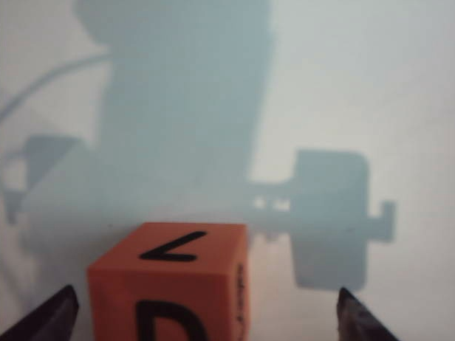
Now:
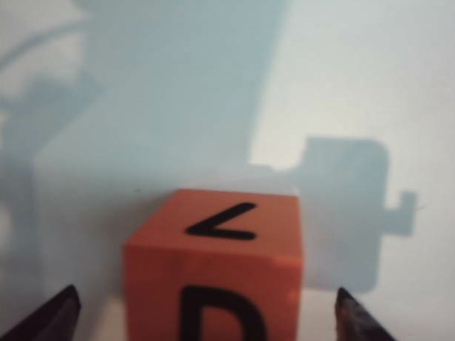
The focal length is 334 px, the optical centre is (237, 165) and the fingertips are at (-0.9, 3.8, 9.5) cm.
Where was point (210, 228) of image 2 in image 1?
[161, 253]
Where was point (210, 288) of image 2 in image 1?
[158, 302]
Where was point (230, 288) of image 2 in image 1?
[174, 301]
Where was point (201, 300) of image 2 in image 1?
[151, 311]
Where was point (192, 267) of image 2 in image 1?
[141, 285]
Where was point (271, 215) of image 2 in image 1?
[214, 241]
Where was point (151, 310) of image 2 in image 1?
[112, 322]
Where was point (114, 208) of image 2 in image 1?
[90, 241]
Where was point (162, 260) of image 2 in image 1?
[118, 280]
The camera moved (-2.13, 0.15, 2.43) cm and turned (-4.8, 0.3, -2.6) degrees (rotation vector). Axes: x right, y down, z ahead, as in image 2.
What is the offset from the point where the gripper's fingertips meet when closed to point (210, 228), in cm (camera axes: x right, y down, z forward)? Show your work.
In image 1: (161, 253)
Lens distortion: small
Corrected for the turn = (161, 253) rotated by (4.8, -0.3, 2.6) degrees = (157, 220)
Parallax in x = 157 - 210 = -53 px
Pixels from centre = 157 - 237 = -80 px
Depth = (focal length * move right - pixels from centre * move ahead) / parallax = (334 * (-2.13) - (-80) * 2.43) / (-53) = (-711.42 - (-194.4)) / (-53) = -517.02 / (-53) = 9.8 cm
Right of the camera = (x - centre x) * depth / focal length = (210 - 237) * 9.8 / 334 = -0.8 cm
Down from the camera = (y - centre y) * depth / focal length = (228 - 165) * 9.8 / 334 = 1.8 cm
From the fingertips = (right, down, depth) - fingertips = (-0.8, 1.8, 9.8) - (-0.9, 3.8, 9.5) = (0.1, -2.0, 0.3) cm
Between the fingers? maybe
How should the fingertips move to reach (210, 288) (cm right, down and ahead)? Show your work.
In image 1: (158, 302)
Lens distortion: small
Corrected for the turn = (158, 302) rotated by (4.8, -0.3, 2.6) degrees = (153, 267)
Parallax in x = 153 - 210 = -57 px
Pixels from centre = 153 - 237 = -84 px
Depth = (focal length * move right - pixels from centre * move ahead) / parallax = (334 * (-2.13) - (-84) * 2.43) / (-57) = (-711.42 - (-204.12)) / (-57) = -507.3 / (-57) = 8.9 cm
Right of the camera = (x - centre x) * depth / focal length = (210 - 237) * 8.9 / 334 = -0.7 cm
Down from the camera = (y - centre y) * depth / focal length = (288 - 165) * 8.9 / 334 = 3.3 cm
From the fingertips = (right, down, depth) - fingertips = (-0.7, 3.3, 8.9) - (-0.9, 3.8, 9.5) = (0.2, -0.5, -0.6) cm
Between the fingers? yes
